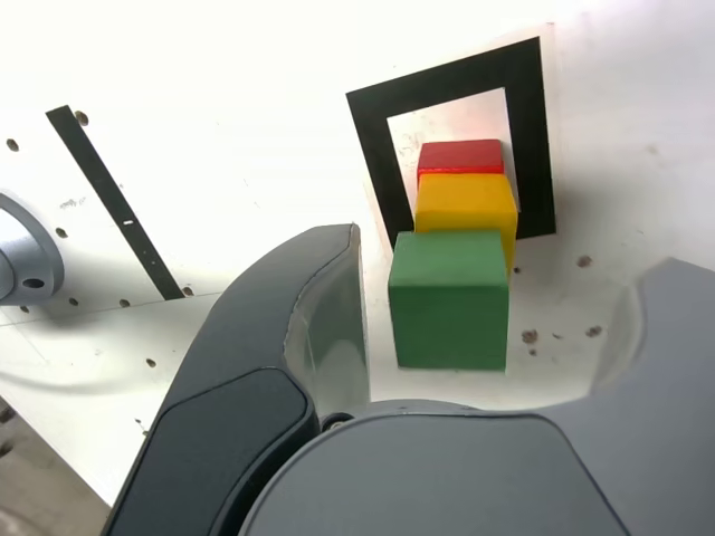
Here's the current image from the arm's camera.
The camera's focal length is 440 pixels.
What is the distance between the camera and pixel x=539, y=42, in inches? 8.0
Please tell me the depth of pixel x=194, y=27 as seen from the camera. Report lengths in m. 0.229
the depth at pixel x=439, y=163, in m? 0.211
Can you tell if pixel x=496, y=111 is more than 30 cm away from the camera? Nope.
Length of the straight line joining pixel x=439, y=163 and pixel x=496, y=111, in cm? 4.6
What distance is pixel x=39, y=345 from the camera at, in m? 0.408
